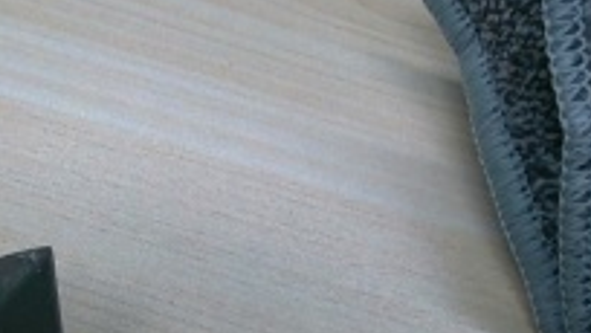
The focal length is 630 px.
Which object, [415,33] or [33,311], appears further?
[415,33]

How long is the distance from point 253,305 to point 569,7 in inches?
2.80

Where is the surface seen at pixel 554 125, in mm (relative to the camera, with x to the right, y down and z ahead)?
(44, -7, 108)

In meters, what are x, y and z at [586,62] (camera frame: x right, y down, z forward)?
(0.047, -0.017, 0.104)

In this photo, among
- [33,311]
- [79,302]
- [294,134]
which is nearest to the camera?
[33,311]

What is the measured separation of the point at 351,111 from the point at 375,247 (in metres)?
0.03

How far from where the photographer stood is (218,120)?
127 millimetres

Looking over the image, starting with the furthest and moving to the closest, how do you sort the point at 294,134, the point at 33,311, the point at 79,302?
1. the point at 294,134
2. the point at 79,302
3. the point at 33,311

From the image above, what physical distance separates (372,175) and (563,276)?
0.137 ft

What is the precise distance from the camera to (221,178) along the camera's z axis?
0.392ft

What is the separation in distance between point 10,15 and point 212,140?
0.06 m

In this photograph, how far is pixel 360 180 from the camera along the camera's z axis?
12.1 centimetres

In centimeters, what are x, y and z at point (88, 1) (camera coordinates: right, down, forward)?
(-4.6, -3.6, 14.3)

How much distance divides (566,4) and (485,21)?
26mm

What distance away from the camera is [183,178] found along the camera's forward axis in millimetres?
119

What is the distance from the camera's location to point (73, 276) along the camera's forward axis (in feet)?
0.35

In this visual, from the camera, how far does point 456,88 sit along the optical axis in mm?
135

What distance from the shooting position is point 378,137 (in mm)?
127

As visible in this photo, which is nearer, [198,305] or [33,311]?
[33,311]

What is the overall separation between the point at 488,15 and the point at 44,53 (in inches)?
3.59

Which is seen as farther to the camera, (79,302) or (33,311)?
(79,302)

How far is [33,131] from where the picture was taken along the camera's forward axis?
123 millimetres

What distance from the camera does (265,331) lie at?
0.338 feet
